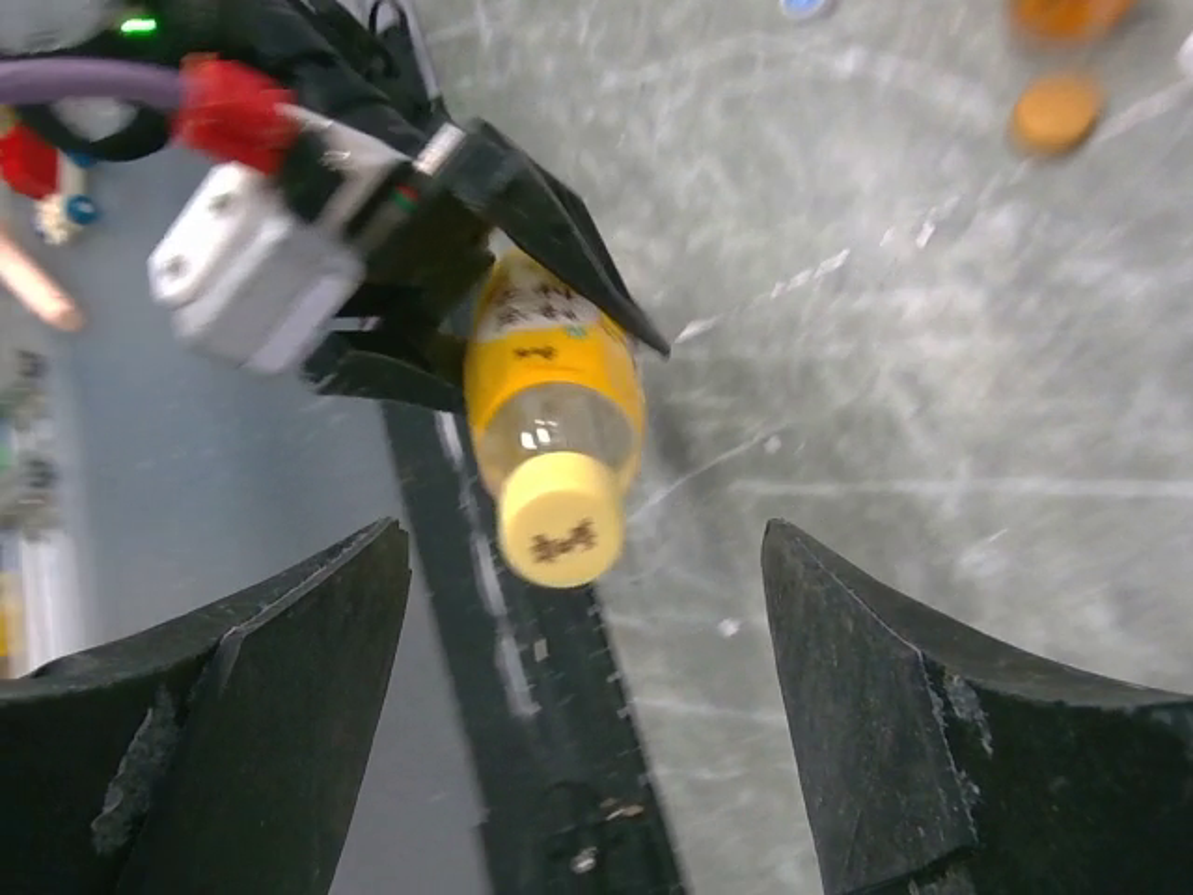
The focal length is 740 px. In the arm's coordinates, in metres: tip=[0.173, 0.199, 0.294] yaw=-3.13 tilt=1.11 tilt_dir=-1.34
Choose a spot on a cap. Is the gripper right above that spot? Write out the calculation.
Cap: pixel (560, 524)
Going straight down, the gripper lands at: (629, 540)
Gap right in the image ≈ -0.015 m
Gap up in the image ≈ 0.003 m
Image right, in the arm's axes = (cos(yaw), sin(yaw)) = (cos(-3.13), sin(-3.13)) = (-1.000, -0.012)
Image up, in the arm's axes = (-sin(yaw), cos(yaw)) = (0.012, -1.000)
Move = gap right × image right + gap up × image up = -0.015 × (-1.000, -0.012) + 0.003 × (0.012, -1.000) = (0.015, -0.003) m
Target = tip + move = (0.173, 0.199) + (0.015, -0.003) = (0.188, 0.196) m
Distance to move = √(0.015² + (-0.003)²) = 0.015 m
Lined up (within 0.02 m)? 0.015 < 0.02, so yes
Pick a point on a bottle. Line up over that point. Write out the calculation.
Bottle: pixel (552, 383)
Going straight down, the gripper lands at: (629, 540)
Gap right in the image ≈ -0.030 m
Gap up in the image ≈ 0.045 m
Image right, in the arm's axes = (cos(yaw), sin(yaw)) = (cos(-3.13), sin(-3.13)) = (-1.000, -0.012)
Image up, in the arm's axes = (-sin(yaw), cos(yaw)) = (0.012, -1.000)
Move = gap right × image right + gap up × image up = -0.030 × (-1.000, -0.012) + 0.045 × (0.012, -1.000) = (0.031, -0.045) m
Target = tip + move = (0.173, 0.199) + (0.031, -0.045) = (0.204, 0.154) m
Distance to move = √(0.031² + (-0.045)²) = 0.055 m
Lined up before moving (within 0.02 m)? 0.055 ≥ 0.02, so no
